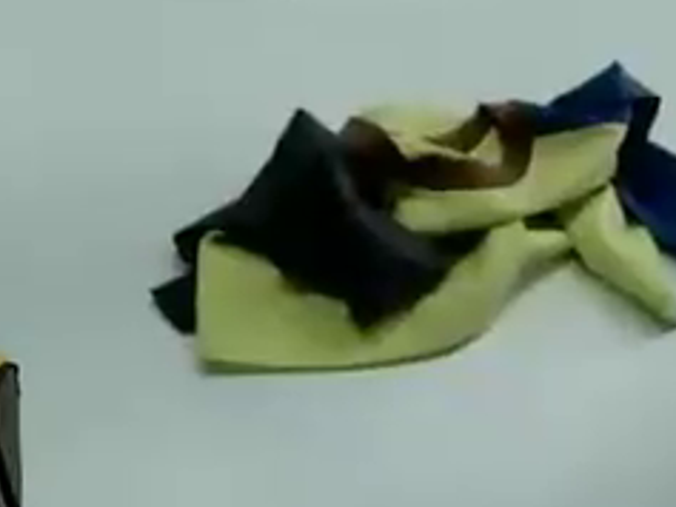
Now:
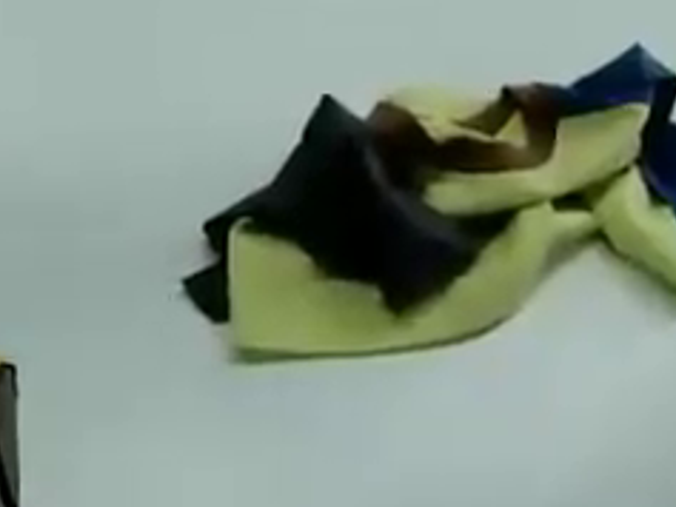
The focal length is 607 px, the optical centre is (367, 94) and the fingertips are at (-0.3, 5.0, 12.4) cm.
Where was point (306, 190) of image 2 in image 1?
[276, 204]
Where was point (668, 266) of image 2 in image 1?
[642, 287]
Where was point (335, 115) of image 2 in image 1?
[307, 129]
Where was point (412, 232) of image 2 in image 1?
[381, 248]
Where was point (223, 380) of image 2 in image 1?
[198, 390]
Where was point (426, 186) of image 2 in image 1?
[397, 203]
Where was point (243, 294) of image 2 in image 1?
[212, 307]
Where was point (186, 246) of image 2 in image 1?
[157, 257]
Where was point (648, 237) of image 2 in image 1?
[622, 258]
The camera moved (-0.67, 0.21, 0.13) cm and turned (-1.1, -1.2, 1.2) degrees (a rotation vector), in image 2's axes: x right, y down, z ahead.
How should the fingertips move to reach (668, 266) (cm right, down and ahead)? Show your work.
Match in image 1: (642, 287)
Lens distortion: too large to triangulate
Estimated depth ≈ 29.8 cm
Right of the camera ≈ 16.8 cm
Down from the camera ≈ 9.6 cm
From the fingertips = (right, down, depth) - fingertips = (16.8, 9.6, 29.8) - (-0.3, 5.0, 12.4) = (17.1, 4.6, 17.4) cm
Between the fingers? no
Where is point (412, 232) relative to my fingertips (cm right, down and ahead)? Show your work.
Match in image 1: (381, 248)
Lens distortion: too large to triangulate
Estimated depth ≈ 27.0 cm
Right of the camera = (x - centre x) * depth / focal length = (412 - 367) * 27.0 / 607 = 2.0 cm
Down from the camera = (y - centre y) * depth / focal length = (232 - 94) * 27.0 / 607 = 6.1 cm
From the fingertips = (right, down, depth) - fingertips = (2.0, 6.1, 27.0) - (-0.3, 5.0, 12.4) = (2.3, 1.1, 14.6) cm
Between the fingers? no
